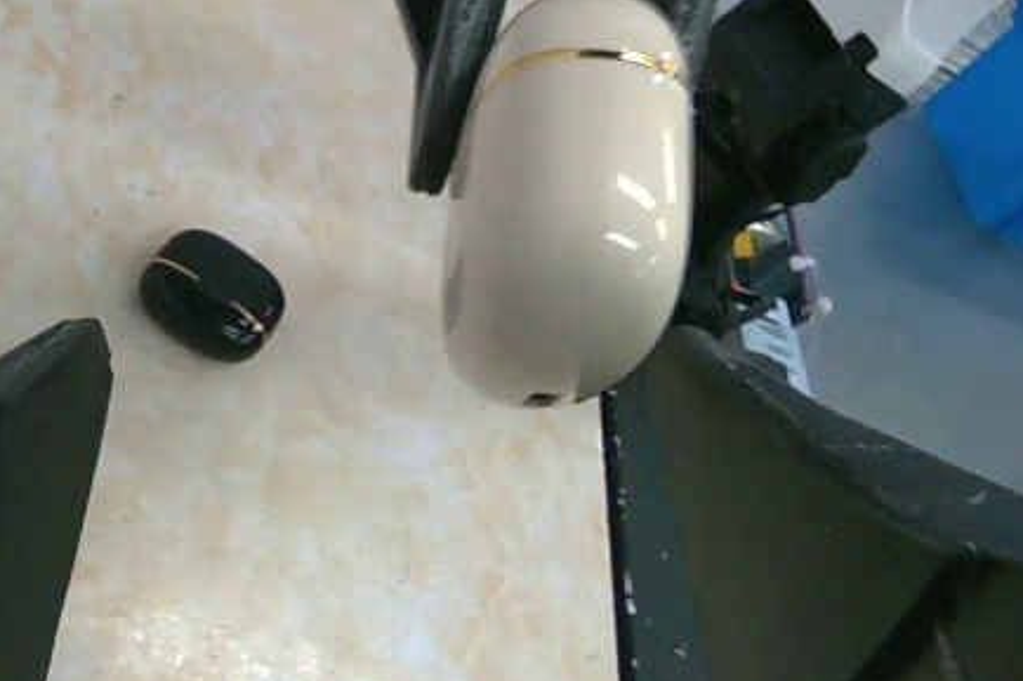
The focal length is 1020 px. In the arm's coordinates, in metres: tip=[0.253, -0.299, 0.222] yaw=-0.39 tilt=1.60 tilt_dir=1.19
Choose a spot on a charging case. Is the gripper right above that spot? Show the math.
Charging case: at (571, 175)
Going straight down, the gripper lands at: (369, 353)
Error right in the image ≈ -0.003 m
Error up in the image ≈ -0.015 m, after correcting for the viewing angle (in raw pixels, the point is above the landing spot)
Image right, in the arm's axes = (cos(yaw), sin(yaw)) = (cos(-0.39), sin(-0.39)) = (0.925, -0.380)
Image up, in the arm's axes = (-sin(yaw), cos(yaw)) = (0.380, 0.925)
Move = error right · image right + error up · image up = -0.003 · (0.925, -0.380) + (-0.015) · (0.380, 0.925) = (-0.008, -0.013) m
Target = tip + move = (0.253, -0.299) + (-0.008, -0.013) = (0.245, -0.312) m
Length of the move = √((-0.008)² + (-0.013)²) = 0.015 m
Lined up (within 0.02 m)? 0.015 < 0.02, so yes
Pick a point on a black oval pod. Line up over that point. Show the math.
Black oval pod: at (210, 293)
Going straight down, the gripper lands at: (369, 353)
Error right in the image ≈ 0.014 m, after correcting for the viewing angle (in raw pixels, the point is left of the landing spot)
Error up in the image ≈ 0.146 m
Image right, in the arm's axes = (cos(yaw), sin(yaw)) = (cos(-0.39), sin(-0.39)) = (0.925, -0.380)
Image up, in the arm's axes = (-sin(yaw), cos(yaw)) = (0.380, 0.925)
Move = error right · image right + error up · image up = 0.014 · (0.925, -0.380) + 0.146 · (0.380, 0.925) = (0.068, 0.130) m
Target = tip + move = (0.253, -0.299) + (0.068, 0.130) = (0.321, -0.169) m
Length of the move = √(0.068² + 0.130²) = 0.147 m
Lined up to begin with (within 0.02 m)? 0.147 ≥ 0.02, so no
